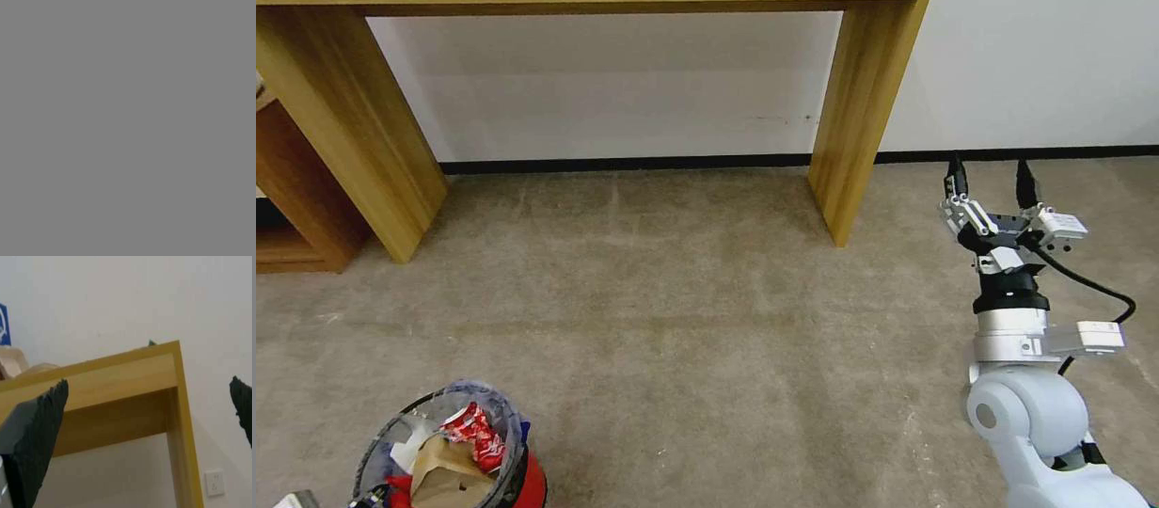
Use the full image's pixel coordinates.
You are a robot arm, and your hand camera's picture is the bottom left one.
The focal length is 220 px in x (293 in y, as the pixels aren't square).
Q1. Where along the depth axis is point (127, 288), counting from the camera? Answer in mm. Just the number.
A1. 1157

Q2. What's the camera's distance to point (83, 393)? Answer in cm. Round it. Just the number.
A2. 67

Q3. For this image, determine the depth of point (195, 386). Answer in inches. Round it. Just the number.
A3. 44

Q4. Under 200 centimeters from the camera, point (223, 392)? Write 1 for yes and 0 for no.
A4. 1

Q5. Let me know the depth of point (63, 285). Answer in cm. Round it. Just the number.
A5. 117

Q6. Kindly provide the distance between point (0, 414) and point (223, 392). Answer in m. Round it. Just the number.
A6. 0.98

